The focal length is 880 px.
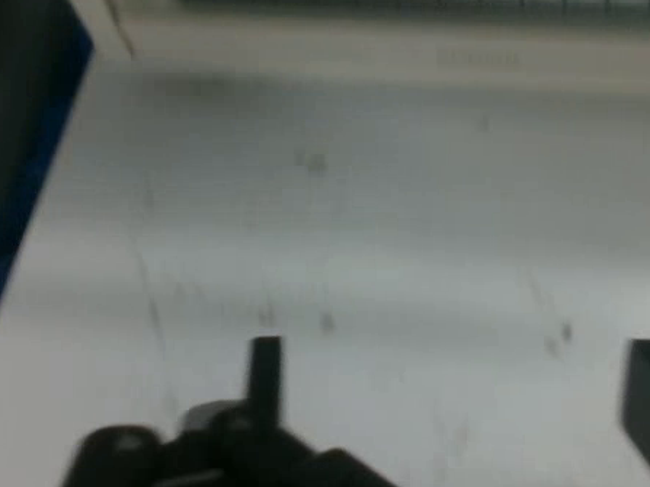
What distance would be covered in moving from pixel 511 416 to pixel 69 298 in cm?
25.2

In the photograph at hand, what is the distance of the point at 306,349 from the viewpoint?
481mm

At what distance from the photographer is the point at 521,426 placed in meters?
0.459

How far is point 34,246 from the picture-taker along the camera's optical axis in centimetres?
51.1

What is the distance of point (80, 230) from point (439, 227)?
0.687 feet

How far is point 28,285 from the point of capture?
1.655 feet

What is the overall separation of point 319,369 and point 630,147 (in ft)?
0.718

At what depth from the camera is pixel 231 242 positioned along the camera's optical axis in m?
0.507

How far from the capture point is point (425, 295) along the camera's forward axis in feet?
1.597

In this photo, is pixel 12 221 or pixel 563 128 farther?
pixel 12 221

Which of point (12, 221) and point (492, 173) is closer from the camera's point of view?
point (492, 173)

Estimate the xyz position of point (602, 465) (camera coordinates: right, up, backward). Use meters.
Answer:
(0.139, -0.111, -0.452)

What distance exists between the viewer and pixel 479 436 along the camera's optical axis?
0.459 metres

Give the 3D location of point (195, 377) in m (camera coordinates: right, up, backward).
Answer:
(-0.070, -0.073, -0.479)

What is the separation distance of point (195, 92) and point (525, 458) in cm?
28.4

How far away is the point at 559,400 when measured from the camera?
462mm

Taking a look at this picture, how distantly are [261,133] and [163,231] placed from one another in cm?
8.4

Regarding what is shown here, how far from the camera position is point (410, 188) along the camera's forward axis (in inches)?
20.15

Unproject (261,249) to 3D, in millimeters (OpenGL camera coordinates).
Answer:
(-37, -3, -504)

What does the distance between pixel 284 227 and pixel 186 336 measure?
0.083 metres
